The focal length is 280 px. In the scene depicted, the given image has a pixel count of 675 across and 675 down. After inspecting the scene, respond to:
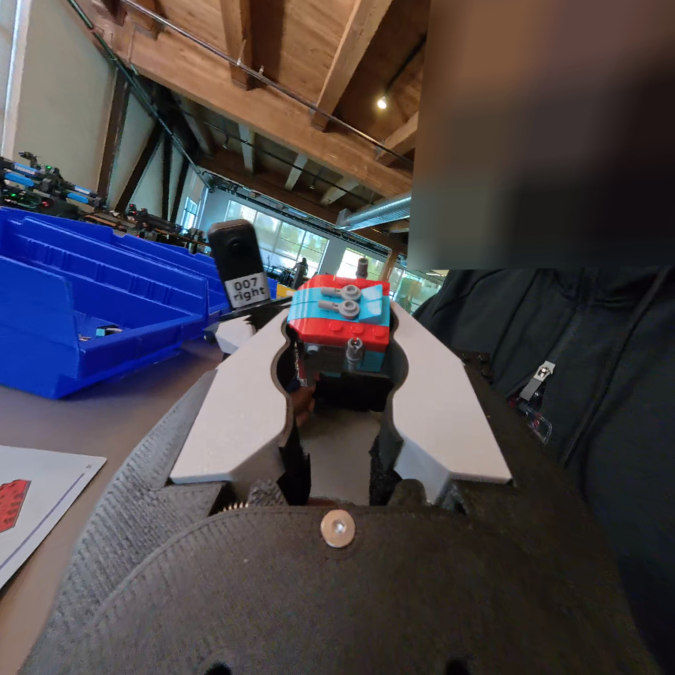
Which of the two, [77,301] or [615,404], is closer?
[615,404]

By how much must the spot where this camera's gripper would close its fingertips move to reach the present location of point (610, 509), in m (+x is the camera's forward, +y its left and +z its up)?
(0.017, -0.162, -0.119)

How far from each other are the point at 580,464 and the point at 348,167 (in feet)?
17.688

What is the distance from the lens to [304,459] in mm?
252

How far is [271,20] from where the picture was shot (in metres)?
3.170

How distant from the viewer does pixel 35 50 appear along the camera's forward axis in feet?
9.621

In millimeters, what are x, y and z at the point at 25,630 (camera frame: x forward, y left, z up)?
(109, 121, -113)

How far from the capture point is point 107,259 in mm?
391

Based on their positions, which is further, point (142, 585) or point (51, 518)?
point (51, 518)

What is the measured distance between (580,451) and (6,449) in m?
0.370

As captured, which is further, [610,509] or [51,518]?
[610,509]

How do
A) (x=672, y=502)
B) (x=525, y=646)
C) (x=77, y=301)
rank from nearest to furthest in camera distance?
(x=525, y=646)
(x=672, y=502)
(x=77, y=301)

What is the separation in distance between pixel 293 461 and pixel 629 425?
22.9 centimetres

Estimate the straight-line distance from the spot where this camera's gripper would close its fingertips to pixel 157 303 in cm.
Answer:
35.1

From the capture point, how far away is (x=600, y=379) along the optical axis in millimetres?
192

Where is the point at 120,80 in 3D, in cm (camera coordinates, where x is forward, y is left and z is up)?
(423.3, 324.0, 384.4)

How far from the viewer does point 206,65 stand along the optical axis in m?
3.981

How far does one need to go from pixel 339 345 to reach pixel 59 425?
0.235m

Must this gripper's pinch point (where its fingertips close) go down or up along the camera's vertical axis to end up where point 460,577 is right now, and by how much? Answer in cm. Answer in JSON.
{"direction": "down", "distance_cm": 5.4}

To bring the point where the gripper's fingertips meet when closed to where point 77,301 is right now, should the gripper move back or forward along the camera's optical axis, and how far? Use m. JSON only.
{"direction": "forward", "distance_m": 0.242}

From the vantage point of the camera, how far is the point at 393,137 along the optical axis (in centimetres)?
430.4

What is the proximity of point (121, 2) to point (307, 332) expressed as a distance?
20.091 feet

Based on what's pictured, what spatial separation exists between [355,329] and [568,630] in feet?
0.278

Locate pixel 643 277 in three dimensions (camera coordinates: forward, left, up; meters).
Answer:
(0.199, -0.215, 0.042)

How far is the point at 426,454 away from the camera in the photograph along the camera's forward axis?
67 mm

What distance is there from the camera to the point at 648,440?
160mm

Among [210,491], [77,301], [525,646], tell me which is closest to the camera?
[525,646]
